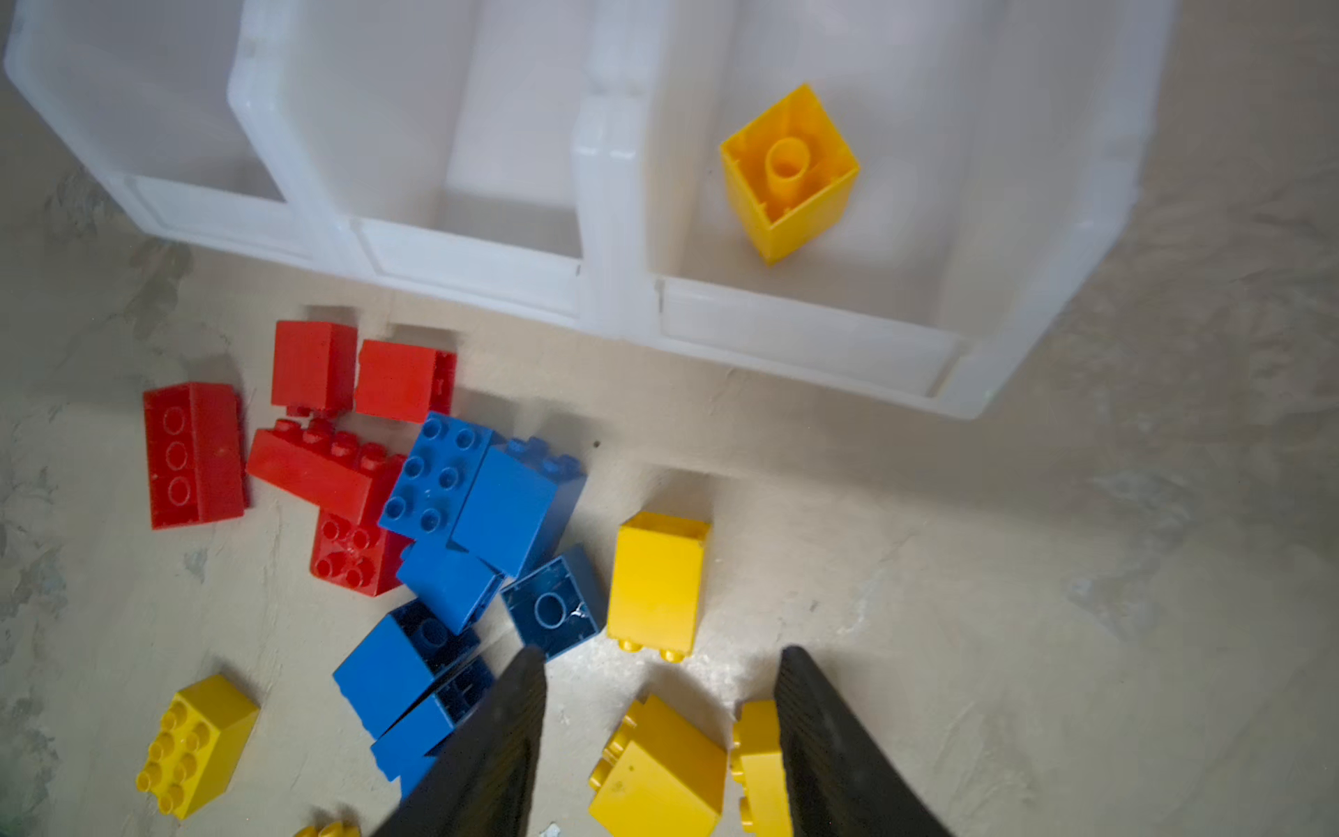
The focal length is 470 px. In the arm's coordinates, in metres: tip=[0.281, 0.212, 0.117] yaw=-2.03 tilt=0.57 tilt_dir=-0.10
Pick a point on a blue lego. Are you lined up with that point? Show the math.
Blue lego: at (555, 600)
Where the gripper would land: (702, 580)
Error right in the image: about -0.063 m
Error up in the image: about -0.015 m
Image right, in the arm's axes = (cos(yaw), sin(yaw)) = (cos(-2.03), sin(-2.03)) = (-0.443, -0.896)
Image up, in the arm's axes = (-sin(yaw), cos(yaw)) = (0.896, -0.443)
Move = error right * image right + error up * image up = -0.063 * (-0.443, -0.896) + (-0.015) * (0.896, -0.443) = (0.014, 0.063) m
Target = tip + move = (0.281, 0.212) + (0.014, 0.063) = (0.295, 0.275) m
Distance to move = sqrt(0.014^2 + 0.063^2) = 0.065 m
Lined up (within 0.02 m)? 0.065 >= 0.02, so no
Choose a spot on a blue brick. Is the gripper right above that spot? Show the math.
Blue brick: at (411, 652)
Where the gripper would land: (702, 580)
Error right in the image: about -0.117 m
Error up in the image: about -0.033 m
Image right, in the arm's axes = (cos(yaw), sin(yaw)) = (cos(-2.03), sin(-2.03)) = (-0.443, -0.896)
Image up, in the arm's axes = (-sin(yaw), cos(yaw)) = (0.896, -0.443)
Move = error right * image right + error up * image up = -0.117 * (-0.443, -0.896) + (-0.033) * (0.896, -0.443) = (0.022, 0.119) m
Target = tip + move = (0.281, 0.212) + (0.022, 0.119) = (0.303, 0.331) m
Distance to move = sqrt(0.022^2 + 0.119^2) = 0.121 m
Lined up (within 0.02 m)? 0.121 >= 0.02, so no
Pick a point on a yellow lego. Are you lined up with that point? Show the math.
Yellow lego: at (792, 167)
Where the gripper would land: (702, 580)
Error right in the image: about 0.032 m
Error up in the image: about 0.129 m
Image right, in the arm's axes = (cos(yaw), sin(yaw)) = (cos(-2.03), sin(-2.03)) = (-0.443, -0.896)
Image up, in the arm's axes = (-sin(yaw), cos(yaw)) = (0.896, -0.443)
Move = error right * image right + error up * image up = 0.032 * (-0.443, -0.896) + 0.129 * (0.896, -0.443) = (0.101, -0.086) m
Target = tip + move = (0.281, 0.212) + (0.101, -0.086) = (0.382, 0.126) m
Distance to move = sqrt(0.101^2 + (-0.086)^2) = 0.133 m
Lined up (within 0.02 m)? 0.133 >= 0.02, so no
